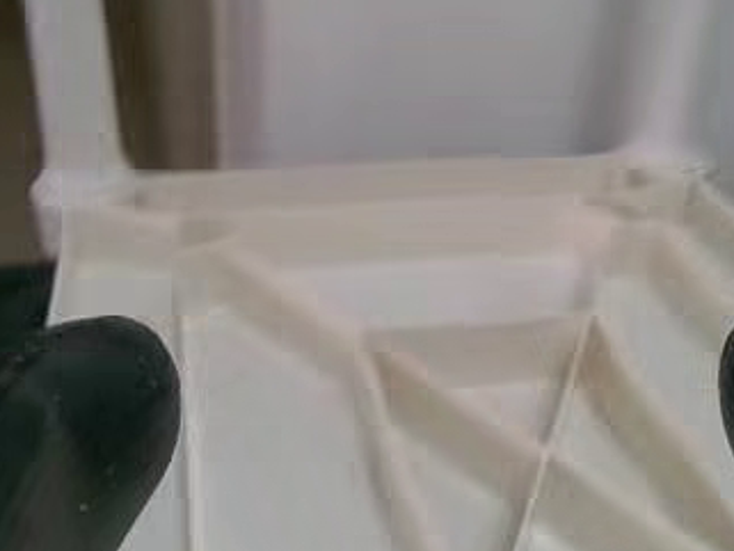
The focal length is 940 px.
(1) What's the depth to the spot at pixel (85, 465)? [centimetres]
Solution: 7.8 cm
(2) how far is the spot at pixel (99, 462) from the spot at pixel (643, 163) in real life
[centimetres]
Solution: 52.5 cm
(3) Assess if the spot at pixel (659, 74) is at a larger distance from the camera than the spot at pixel (14, 430). Yes or no?
Solution: yes
(4) Checking: how far is the spot at pixel (643, 163) from my camera right now? [centimetres]
Solution: 56.2 cm
